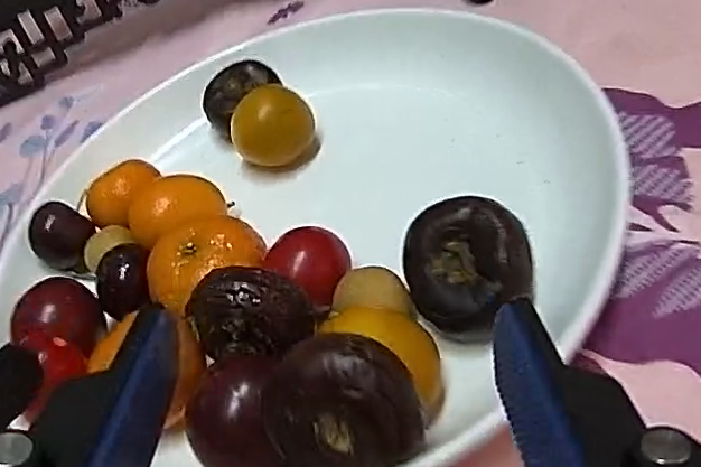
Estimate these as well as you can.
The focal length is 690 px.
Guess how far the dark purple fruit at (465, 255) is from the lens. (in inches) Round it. 8 in
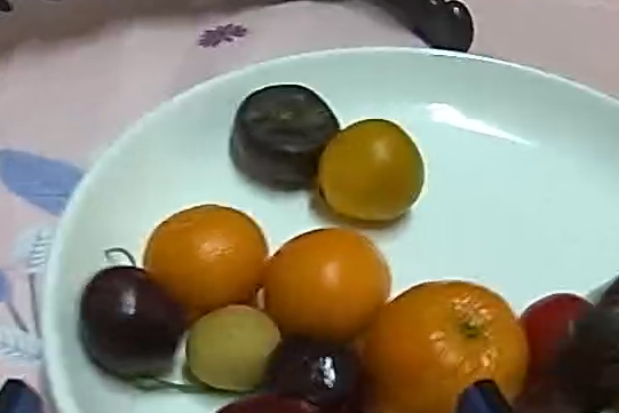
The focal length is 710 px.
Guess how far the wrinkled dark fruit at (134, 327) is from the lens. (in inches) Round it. 7 in
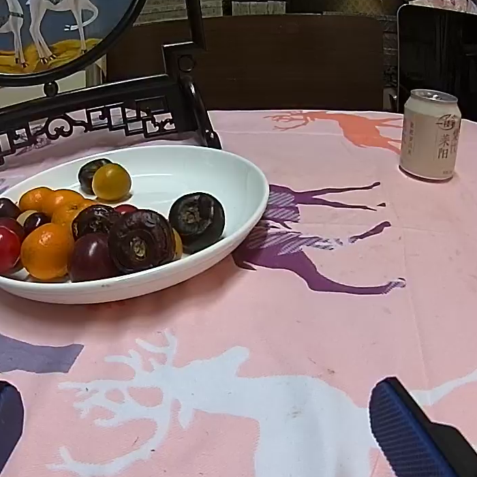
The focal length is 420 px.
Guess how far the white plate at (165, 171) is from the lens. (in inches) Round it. 17 in
